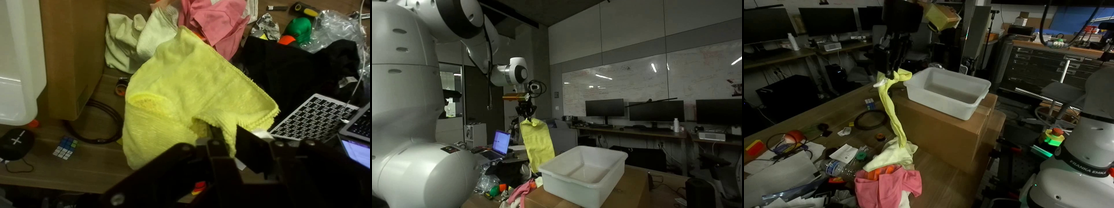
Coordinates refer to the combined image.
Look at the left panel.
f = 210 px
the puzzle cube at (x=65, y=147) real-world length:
8.3 centimeters.
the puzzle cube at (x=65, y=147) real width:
5.8 centimeters.
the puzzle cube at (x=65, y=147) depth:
79.7 centimeters.
